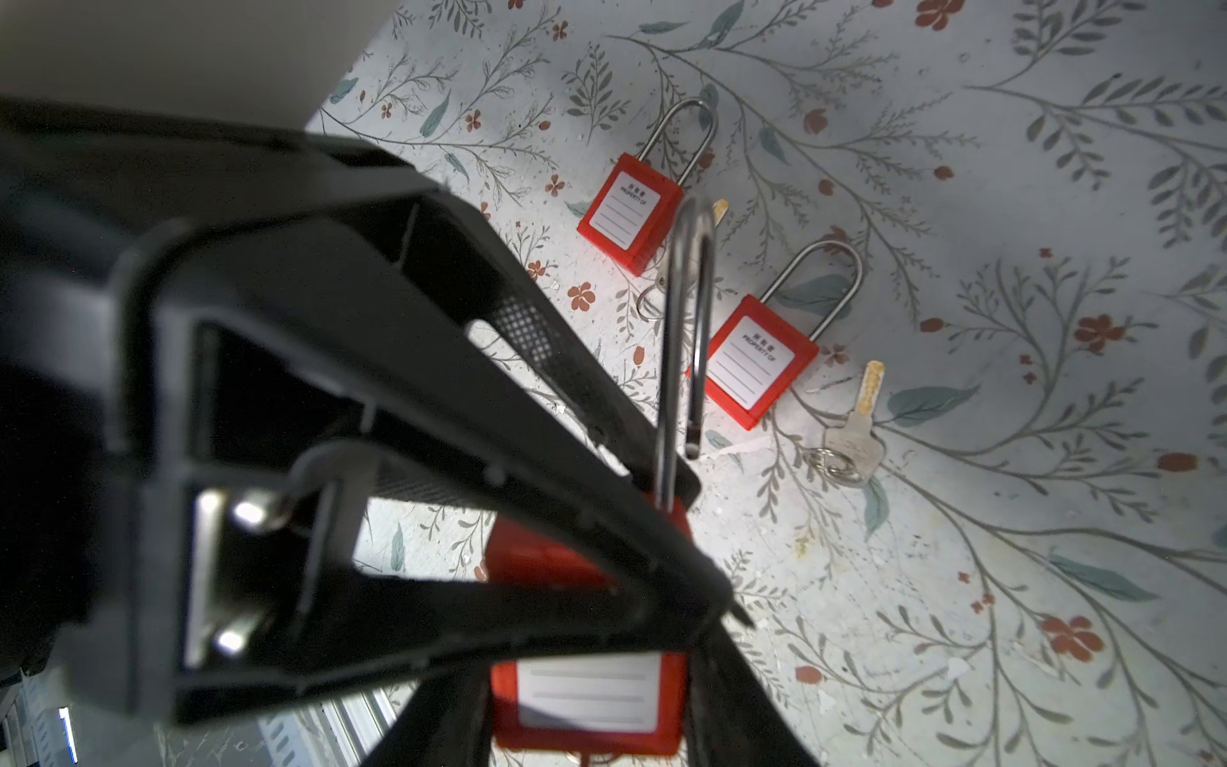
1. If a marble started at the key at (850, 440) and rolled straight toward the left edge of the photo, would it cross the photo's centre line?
Yes.
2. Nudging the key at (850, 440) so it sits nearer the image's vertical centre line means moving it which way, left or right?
Left.
